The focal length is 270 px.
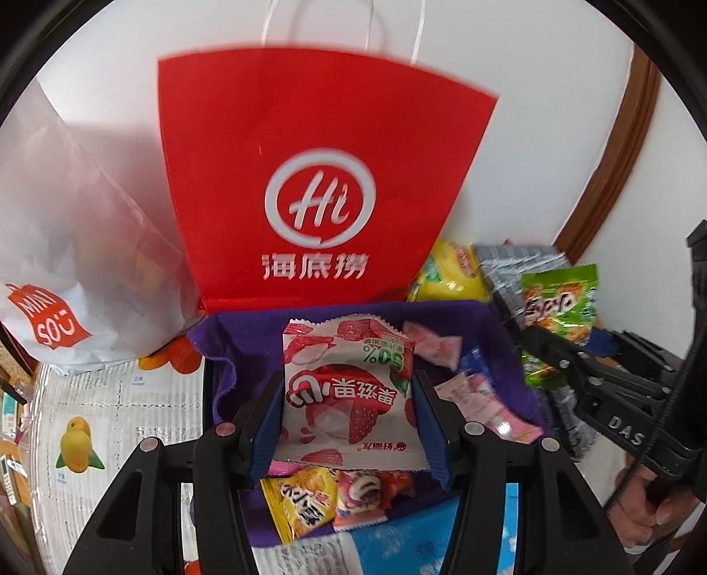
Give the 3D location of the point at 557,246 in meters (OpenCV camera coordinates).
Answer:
(0.480, -0.141, 0.479)

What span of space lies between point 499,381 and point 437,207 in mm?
207

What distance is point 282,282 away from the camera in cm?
24.6

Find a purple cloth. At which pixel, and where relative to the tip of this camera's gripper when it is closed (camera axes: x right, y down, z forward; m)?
(247, 336), offset (-0.102, -0.005, 0.129)

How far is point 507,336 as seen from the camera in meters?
0.30

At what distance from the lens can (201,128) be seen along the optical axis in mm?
121

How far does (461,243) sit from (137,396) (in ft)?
1.61

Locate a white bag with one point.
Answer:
[83,248]

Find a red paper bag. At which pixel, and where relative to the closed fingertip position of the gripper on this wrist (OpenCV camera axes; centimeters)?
[317,177], offset (-2.1, -12.5, 4.2)

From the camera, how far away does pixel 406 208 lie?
0.21 metres

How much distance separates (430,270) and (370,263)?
0.12 m

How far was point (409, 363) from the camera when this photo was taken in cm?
11.5

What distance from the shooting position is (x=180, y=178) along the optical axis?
0.14 m

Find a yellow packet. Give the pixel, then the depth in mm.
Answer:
[300,500], 146 mm

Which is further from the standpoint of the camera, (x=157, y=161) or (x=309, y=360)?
(x=157, y=161)

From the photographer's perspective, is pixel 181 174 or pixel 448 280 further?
pixel 448 280

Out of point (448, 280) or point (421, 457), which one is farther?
point (448, 280)

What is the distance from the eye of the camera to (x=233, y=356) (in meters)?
0.24

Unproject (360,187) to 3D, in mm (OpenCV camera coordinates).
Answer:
(8, -87, 185)

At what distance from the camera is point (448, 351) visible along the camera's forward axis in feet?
0.91

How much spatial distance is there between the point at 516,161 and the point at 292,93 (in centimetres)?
35.4

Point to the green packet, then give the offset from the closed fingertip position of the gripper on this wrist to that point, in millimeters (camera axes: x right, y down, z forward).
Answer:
(559, 305), offset (132, -36, 2)
